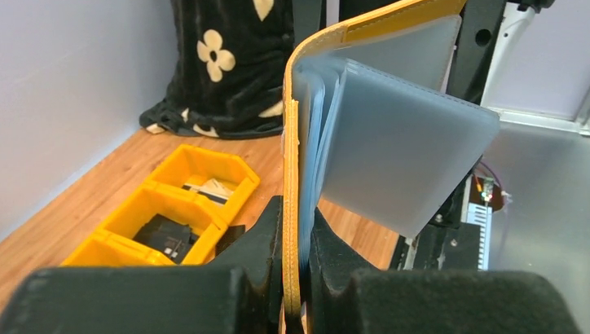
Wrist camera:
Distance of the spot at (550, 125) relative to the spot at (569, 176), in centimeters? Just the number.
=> 16.4
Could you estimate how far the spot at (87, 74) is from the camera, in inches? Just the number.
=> 31.0
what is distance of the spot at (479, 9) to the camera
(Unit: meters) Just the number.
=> 0.182
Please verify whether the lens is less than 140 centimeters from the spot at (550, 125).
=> yes
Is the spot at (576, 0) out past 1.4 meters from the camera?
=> no
